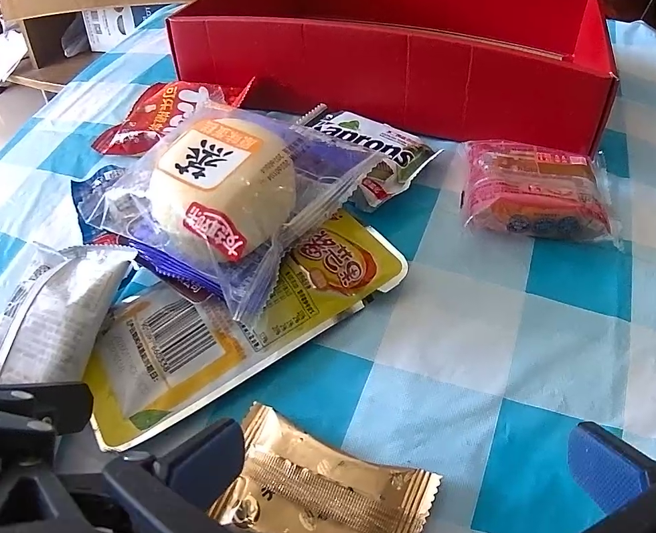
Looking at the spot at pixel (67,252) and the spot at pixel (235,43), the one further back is the spot at pixel (235,43).
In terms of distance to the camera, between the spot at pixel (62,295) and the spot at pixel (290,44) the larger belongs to the spot at pixel (290,44).
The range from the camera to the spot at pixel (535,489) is 6.4 inches.
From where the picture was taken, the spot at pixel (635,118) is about 12.2 inches away.
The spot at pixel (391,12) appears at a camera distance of 16.3 inches.
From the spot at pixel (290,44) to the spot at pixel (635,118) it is 10.0 inches.
